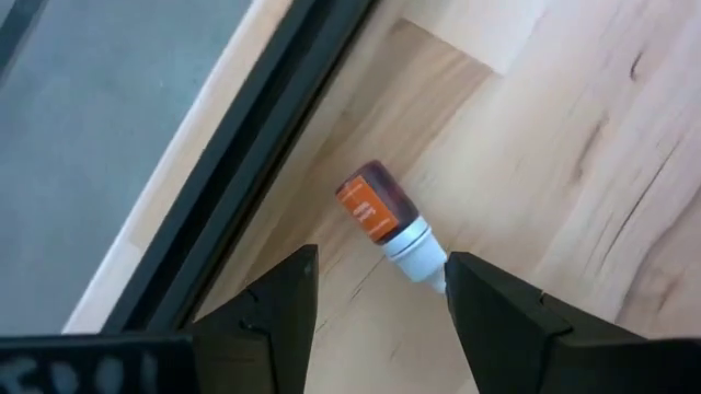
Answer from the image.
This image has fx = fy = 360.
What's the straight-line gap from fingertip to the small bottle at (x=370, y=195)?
2.1 cm
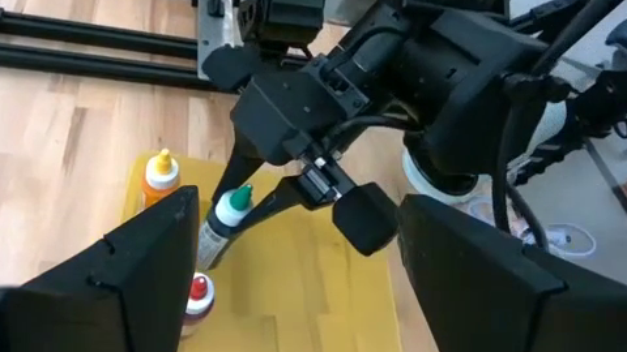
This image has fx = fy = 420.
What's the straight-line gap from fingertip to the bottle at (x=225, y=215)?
22.7 cm
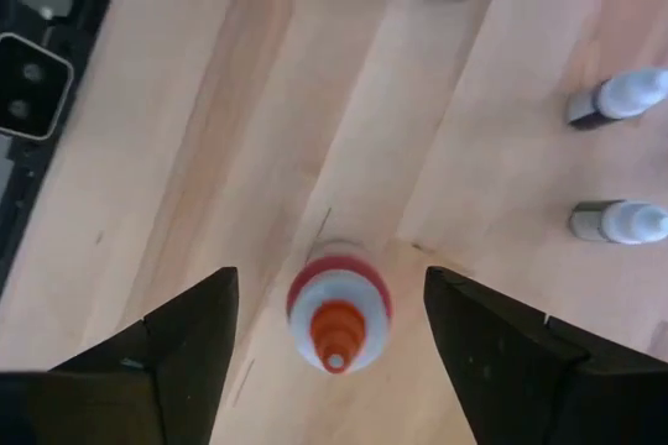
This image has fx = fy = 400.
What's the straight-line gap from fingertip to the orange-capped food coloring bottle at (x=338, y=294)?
0.2 cm
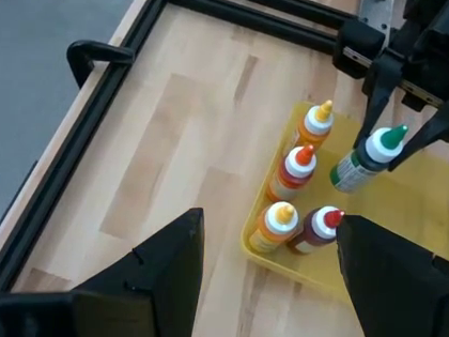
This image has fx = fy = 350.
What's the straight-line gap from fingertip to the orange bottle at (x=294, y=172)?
22.5 cm
